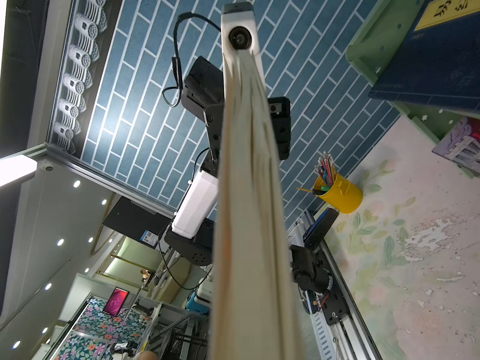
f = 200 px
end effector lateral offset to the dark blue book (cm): right by 20
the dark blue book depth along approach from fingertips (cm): 16
